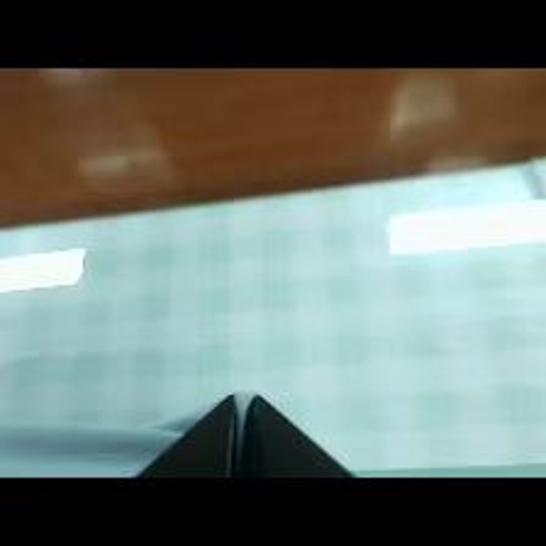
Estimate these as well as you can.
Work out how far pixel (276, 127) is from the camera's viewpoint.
about 69.9cm

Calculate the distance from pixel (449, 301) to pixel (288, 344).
about 18.2cm

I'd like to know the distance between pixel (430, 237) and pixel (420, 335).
about 12.7cm

